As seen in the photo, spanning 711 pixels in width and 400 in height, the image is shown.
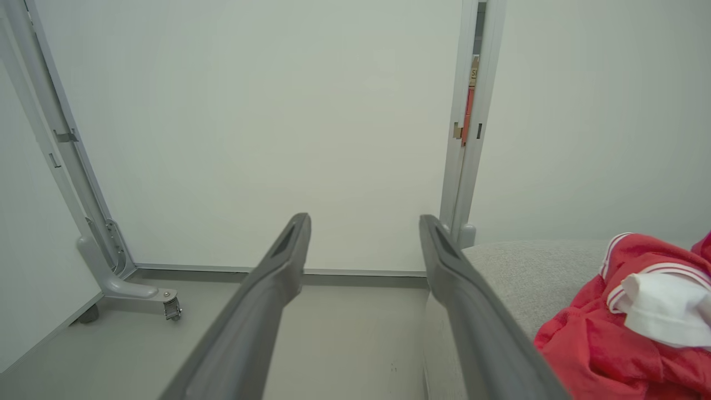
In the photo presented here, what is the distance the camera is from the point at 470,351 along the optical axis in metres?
0.064

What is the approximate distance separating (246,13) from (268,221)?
0.494m

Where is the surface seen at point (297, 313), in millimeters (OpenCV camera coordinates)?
(-159, 314, 748)

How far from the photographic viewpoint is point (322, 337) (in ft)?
2.225

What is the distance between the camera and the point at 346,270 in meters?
0.803

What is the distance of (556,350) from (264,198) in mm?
662

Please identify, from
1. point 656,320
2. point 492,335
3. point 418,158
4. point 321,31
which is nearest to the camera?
point 492,335

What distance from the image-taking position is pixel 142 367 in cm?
61.1

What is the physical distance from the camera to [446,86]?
0.592m

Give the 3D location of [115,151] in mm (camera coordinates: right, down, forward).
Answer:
(-633, -128, 696)

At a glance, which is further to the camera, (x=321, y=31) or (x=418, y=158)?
(x=418, y=158)

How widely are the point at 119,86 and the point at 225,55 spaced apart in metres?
0.285

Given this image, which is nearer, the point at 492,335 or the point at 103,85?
the point at 492,335

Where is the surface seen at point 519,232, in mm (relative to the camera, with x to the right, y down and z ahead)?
(434, 87, 716)

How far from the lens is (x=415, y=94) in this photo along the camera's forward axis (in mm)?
601

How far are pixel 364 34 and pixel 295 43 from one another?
0.487ft

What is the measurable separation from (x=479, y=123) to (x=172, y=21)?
713 millimetres

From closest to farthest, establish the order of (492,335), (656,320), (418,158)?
(492,335), (656,320), (418,158)

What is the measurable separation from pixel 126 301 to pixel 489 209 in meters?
1.041

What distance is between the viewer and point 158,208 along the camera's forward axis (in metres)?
0.758

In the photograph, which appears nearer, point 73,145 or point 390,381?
point 390,381

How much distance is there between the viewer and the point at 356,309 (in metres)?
0.756

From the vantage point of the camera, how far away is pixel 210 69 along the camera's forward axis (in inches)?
23.79
